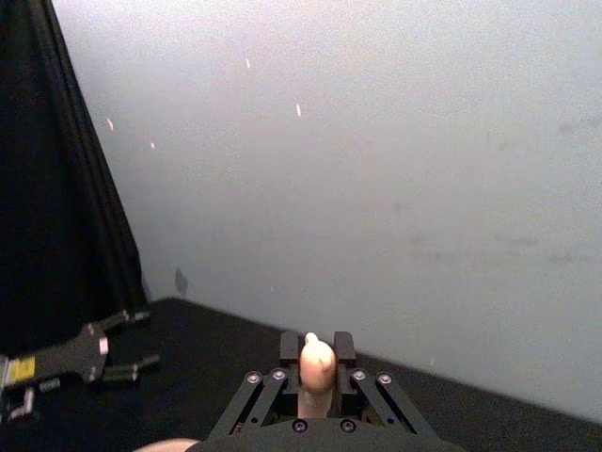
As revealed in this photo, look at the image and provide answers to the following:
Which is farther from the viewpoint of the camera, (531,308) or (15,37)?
(15,37)

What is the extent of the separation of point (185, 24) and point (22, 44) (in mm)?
567

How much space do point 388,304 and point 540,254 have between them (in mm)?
198

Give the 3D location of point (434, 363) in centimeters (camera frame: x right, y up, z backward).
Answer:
(17.4, -17.6, -47.4)

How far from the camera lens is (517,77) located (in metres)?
0.326

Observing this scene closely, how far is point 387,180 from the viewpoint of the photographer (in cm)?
44.4

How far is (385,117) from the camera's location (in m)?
0.422

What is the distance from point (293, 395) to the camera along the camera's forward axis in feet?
0.425

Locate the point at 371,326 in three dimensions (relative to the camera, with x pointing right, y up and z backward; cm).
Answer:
(10.3, -14.3, -52.8)

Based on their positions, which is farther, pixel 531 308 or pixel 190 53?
pixel 190 53

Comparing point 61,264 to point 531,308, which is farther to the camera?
point 61,264

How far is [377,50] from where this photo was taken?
40.4 cm

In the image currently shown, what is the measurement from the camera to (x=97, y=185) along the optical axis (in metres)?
0.964

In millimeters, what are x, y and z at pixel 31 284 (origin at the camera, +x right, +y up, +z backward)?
(-659, -144, -905)

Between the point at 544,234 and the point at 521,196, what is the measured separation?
4.1cm

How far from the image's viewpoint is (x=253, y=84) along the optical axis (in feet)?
1.783

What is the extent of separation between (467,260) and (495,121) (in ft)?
0.490

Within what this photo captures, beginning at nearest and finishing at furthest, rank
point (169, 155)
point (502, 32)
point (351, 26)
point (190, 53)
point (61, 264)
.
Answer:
point (502, 32) → point (351, 26) → point (190, 53) → point (169, 155) → point (61, 264)

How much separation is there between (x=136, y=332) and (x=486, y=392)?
65.6 cm

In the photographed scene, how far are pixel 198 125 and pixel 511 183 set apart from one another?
51.1 cm

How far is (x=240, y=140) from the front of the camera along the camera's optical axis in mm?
600

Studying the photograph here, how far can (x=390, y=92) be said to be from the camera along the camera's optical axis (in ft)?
1.342

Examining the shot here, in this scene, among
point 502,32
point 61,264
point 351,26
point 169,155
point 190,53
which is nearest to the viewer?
point 502,32
